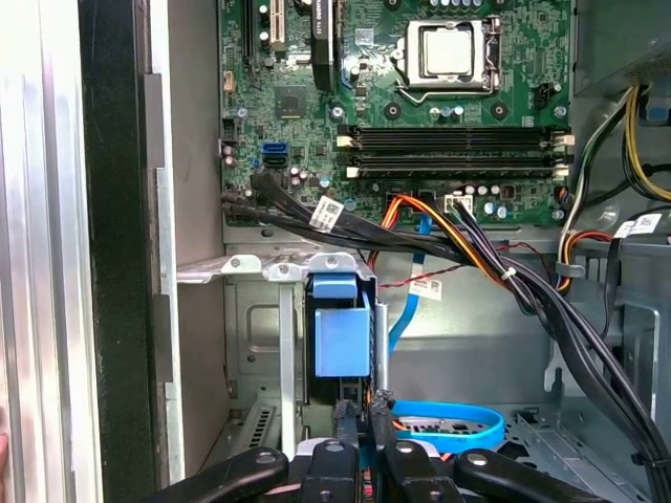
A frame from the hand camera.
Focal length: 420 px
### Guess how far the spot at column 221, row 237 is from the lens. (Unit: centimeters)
29.6

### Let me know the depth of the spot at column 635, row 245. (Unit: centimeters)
22.1

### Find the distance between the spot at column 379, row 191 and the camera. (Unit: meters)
0.290

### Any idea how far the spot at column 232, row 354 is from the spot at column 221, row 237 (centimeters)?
8.9

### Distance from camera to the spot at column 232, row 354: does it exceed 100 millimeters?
yes

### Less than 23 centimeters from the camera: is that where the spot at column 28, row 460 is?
no

